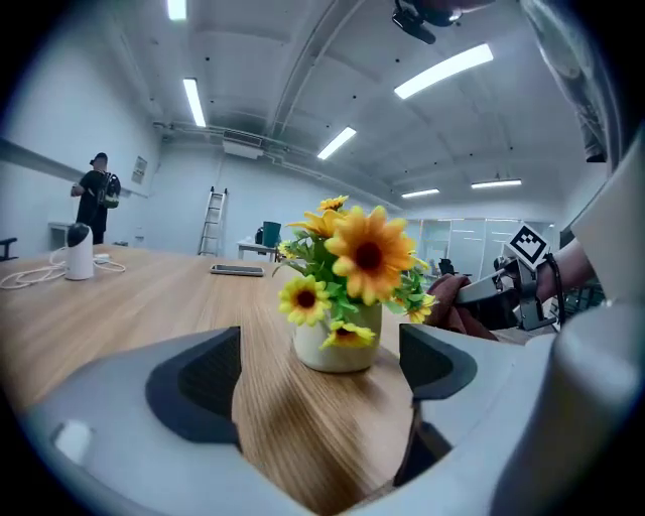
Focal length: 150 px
Looking through the camera, the point at (222, 215) is about 3.32m away.
The point at (222, 215) and the point at (370, 132) are 4.10m apart.
In camera coordinates, the point at (216, 221) has a depth of 3.27m.
The distance separating the point at (216, 221) and the point at (224, 161) is roughly 1.57m.
From where the picture was taken, the point at (249, 329) is about 0.19m away.
The direct distance between the point at (413, 129) and the point at (316, 114) works out to 2.15m.
